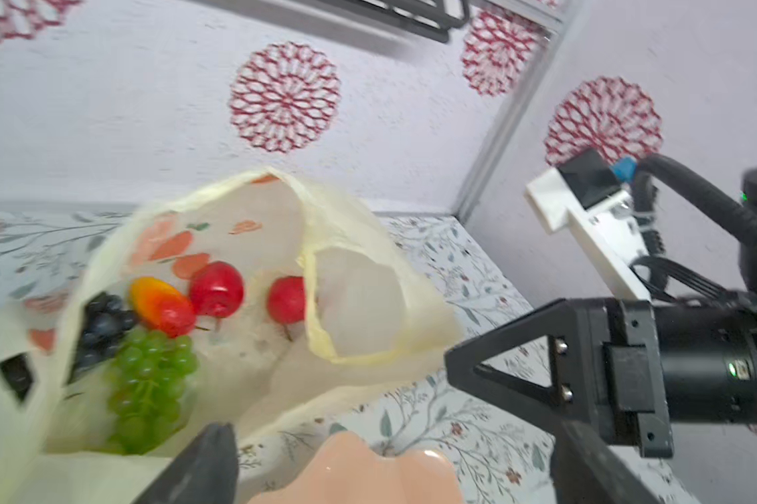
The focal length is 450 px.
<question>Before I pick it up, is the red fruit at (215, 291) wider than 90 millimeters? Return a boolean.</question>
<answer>False</answer>
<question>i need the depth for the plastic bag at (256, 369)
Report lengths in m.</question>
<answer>0.469 meters.</answer>
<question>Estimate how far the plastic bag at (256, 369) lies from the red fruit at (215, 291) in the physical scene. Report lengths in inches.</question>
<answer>3.4 inches.</answer>
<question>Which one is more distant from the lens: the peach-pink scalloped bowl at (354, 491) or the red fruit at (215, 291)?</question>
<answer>The red fruit.</answer>
